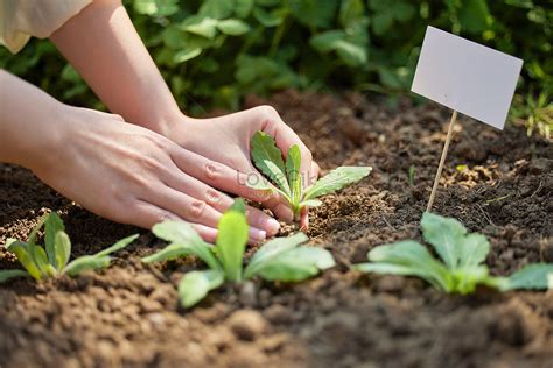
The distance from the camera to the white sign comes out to 84 cm.
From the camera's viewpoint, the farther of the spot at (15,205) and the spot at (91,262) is the spot at (15,205).
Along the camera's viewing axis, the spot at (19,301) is 75 cm out.
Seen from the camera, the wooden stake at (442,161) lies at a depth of 86 cm.
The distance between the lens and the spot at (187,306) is 72 cm.
